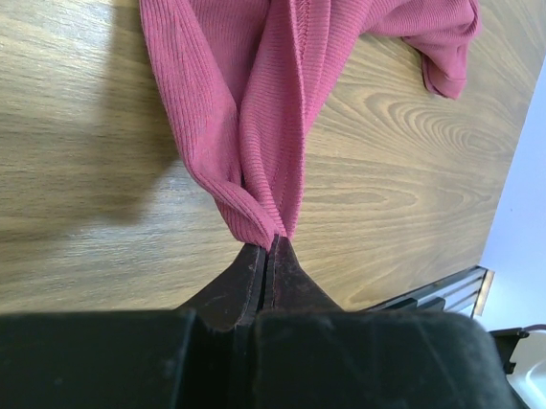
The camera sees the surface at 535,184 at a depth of 62.7 centimeters.
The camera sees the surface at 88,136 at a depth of 14.7 centimeters.
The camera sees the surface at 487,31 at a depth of 39.1 centimeters.
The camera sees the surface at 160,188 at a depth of 17.4 centimeters.
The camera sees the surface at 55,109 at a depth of 13.6 centimeters.
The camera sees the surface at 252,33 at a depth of 17.4 centimeters.
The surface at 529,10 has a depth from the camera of 47.1 centimeters.
